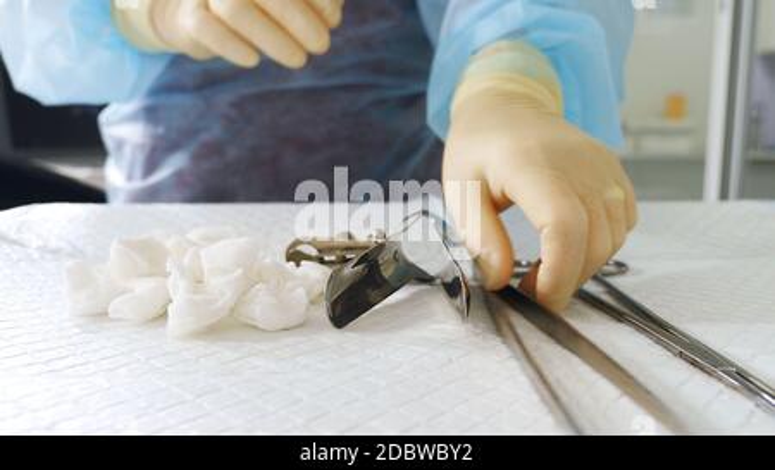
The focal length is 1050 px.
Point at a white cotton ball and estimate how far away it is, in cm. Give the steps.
Location: (202, 302)
Edges: (167, 319), (247, 279)
Size in the image = √((247 − 167)² + (319 − 279)²) = 89 px
Actual size ≈ 5.1 cm
Distance = focal length × actual size / size in the image = 1050 × 5.1 / 89 = 60.2 cm
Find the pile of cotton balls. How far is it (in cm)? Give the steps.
Location: (197, 283)
Edges: (66, 276), (324, 286)
Size in the image = √((324 − 66)² + (286 − 276)²) = 258 px
Actual size ≈ 15.7 cm
Distance = focal length × actual size / size in the image = 1050 × 15.7 / 258 = 63.9 cm
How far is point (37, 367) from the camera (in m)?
0.566
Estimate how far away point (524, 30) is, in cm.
91.7
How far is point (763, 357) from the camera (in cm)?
58.1
